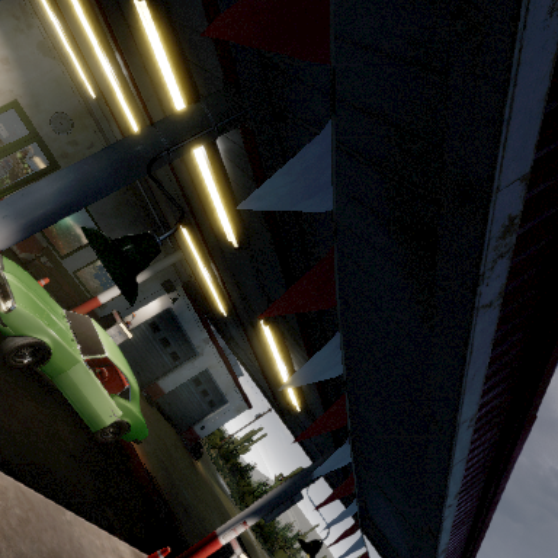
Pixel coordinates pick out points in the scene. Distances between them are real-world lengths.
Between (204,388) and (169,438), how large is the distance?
347 centimetres

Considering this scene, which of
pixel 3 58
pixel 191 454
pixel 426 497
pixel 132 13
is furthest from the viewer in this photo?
pixel 191 454

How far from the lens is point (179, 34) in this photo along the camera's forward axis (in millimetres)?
4779

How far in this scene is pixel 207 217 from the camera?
8231 millimetres

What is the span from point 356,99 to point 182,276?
15636 mm

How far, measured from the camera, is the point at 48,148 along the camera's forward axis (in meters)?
13.6

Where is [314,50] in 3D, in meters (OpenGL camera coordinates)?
(0.11, 0.66, -1.50)

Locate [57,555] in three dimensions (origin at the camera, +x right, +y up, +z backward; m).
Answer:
(-2.66, -3.33, -5.13)

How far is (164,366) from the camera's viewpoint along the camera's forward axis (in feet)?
70.3

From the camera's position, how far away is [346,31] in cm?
254

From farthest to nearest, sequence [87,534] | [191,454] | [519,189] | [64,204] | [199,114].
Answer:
[191,454]
[87,534]
[199,114]
[64,204]
[519,189]

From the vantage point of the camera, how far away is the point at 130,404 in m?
10.3

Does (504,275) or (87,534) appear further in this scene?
(87,534)

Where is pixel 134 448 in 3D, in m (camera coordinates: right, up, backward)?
(-4.23, -5.01, -13.03)

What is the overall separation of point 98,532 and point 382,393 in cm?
500

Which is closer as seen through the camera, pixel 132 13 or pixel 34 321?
pixel 132 13

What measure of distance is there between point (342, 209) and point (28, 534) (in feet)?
16.1

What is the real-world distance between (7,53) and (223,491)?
29445 millimetres

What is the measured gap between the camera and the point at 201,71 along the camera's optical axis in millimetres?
4774

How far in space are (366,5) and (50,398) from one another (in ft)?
30.0

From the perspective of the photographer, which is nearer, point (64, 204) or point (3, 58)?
point (64, 204)

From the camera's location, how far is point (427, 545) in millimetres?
5278

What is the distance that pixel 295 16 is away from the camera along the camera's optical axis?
4.66 ft
